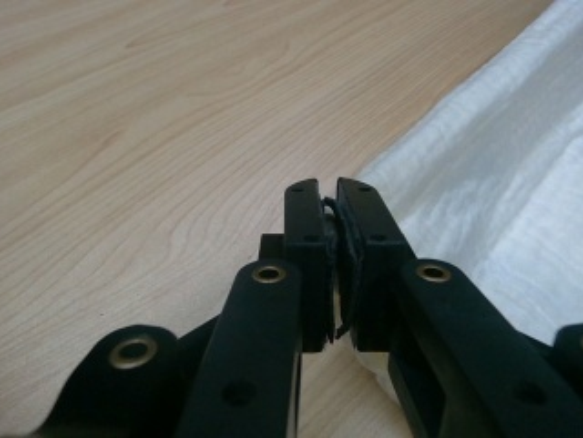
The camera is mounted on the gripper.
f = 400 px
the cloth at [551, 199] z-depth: 7.6 in
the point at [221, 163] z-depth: 8.1 in
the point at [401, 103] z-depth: 9.1 in
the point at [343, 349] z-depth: 6.2 in
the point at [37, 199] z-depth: 7.6 in
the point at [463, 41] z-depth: 10.5 in
